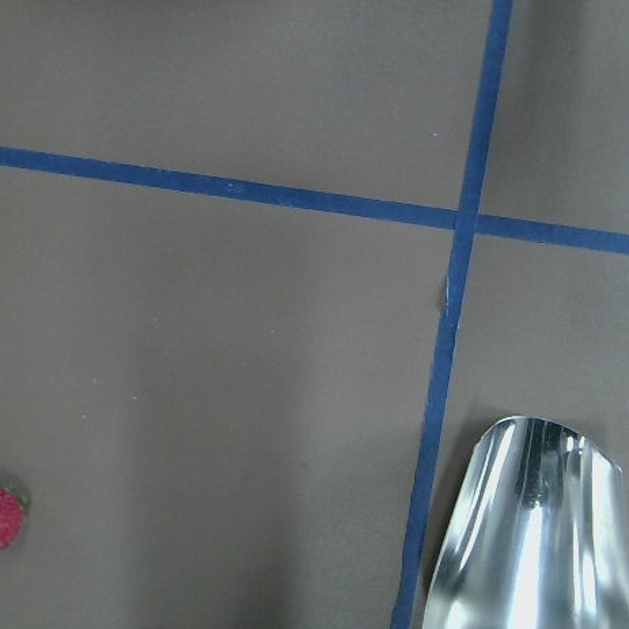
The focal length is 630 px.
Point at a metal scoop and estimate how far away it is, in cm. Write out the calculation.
Pixel: (534, 557)
Endpoints: (450, 523), (625, 523)
Size in the image = 625 - 450 = 175 px
Actual size ≈ 8.8 cm
Distance from the camera = focal length · actual size / size in the image = 630 · 8.8 / 175 = 31.7 cm
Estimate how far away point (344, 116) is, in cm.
32.5
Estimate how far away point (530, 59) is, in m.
0.319
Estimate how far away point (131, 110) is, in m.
0.331
